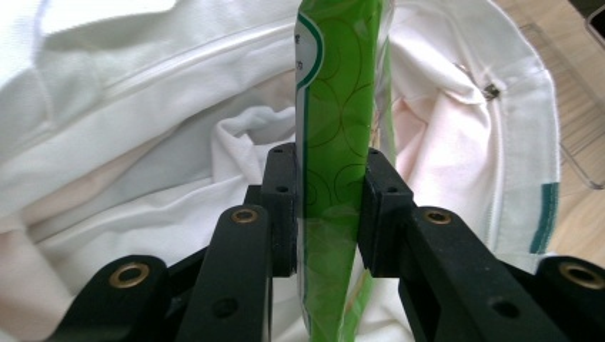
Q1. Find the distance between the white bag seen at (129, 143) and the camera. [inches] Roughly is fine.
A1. 5 inches.

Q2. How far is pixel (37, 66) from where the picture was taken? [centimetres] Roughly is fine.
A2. Maybe 10 centimetres.

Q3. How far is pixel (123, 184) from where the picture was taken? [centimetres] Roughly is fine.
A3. The depth is 17 centimetres.

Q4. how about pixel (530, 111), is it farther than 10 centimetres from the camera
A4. yes

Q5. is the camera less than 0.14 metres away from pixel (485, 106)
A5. no

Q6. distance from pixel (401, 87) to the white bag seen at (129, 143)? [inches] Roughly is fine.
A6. It comes to 7 inches.

